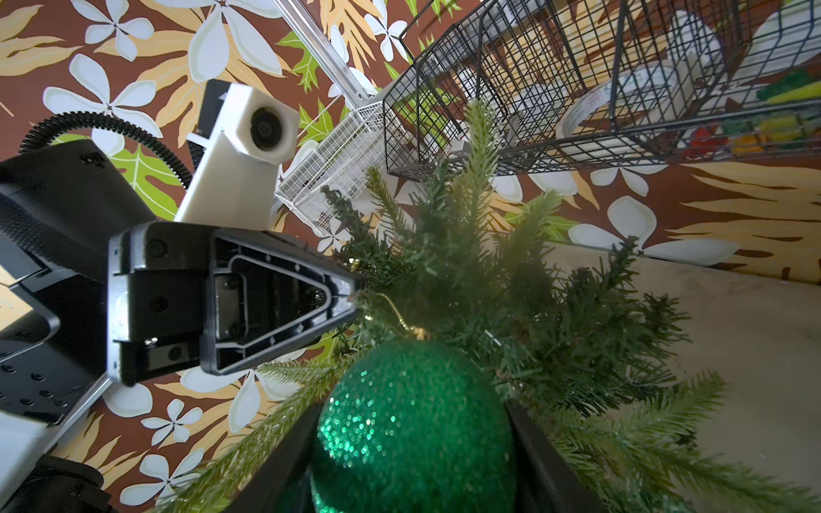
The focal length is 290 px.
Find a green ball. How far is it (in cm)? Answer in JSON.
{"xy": [414, 444], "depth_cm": 6.6}
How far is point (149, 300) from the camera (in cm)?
12.6
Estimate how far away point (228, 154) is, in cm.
15.9
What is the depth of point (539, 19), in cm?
30.1
